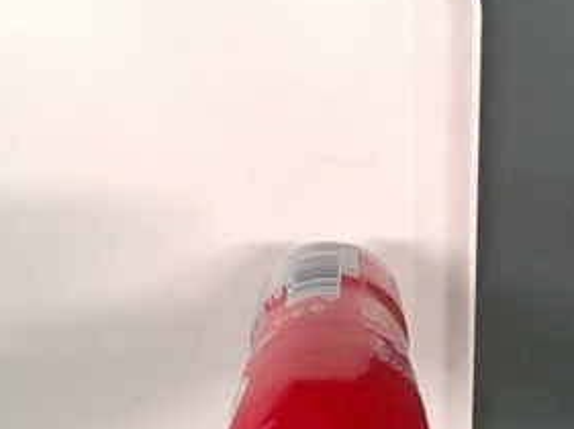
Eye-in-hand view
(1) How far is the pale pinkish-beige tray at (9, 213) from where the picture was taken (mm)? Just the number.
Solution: 337
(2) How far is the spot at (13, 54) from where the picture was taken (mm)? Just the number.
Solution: 321
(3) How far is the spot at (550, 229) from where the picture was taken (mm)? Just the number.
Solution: 323
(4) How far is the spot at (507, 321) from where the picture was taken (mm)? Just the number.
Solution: 335
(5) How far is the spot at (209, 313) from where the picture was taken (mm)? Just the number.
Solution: 341
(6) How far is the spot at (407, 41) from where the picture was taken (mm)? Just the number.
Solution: 307
